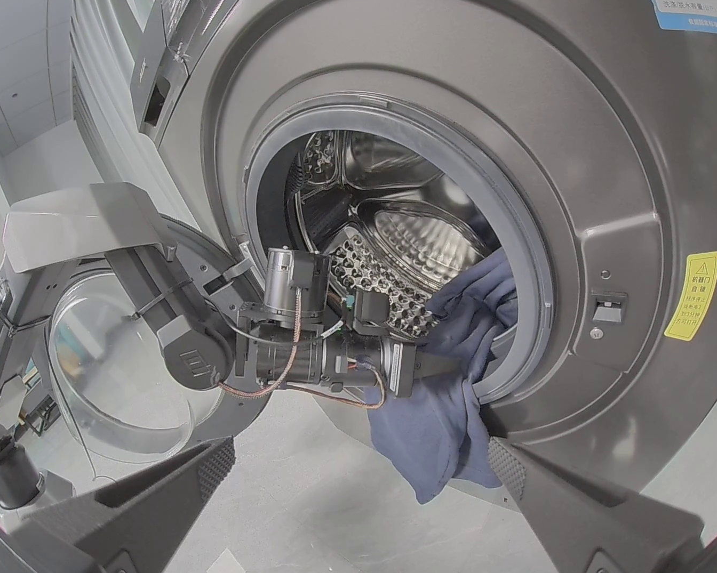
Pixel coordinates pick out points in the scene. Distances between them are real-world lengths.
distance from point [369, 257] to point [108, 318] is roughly 49.1 cm
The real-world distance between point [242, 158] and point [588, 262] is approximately 29.9 cm.
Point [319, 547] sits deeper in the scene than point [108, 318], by 10.5 cm.
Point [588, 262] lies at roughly 12.6 cm from the camera.
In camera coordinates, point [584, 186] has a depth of 10.7 cm.
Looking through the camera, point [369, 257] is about 59.4 cm away.
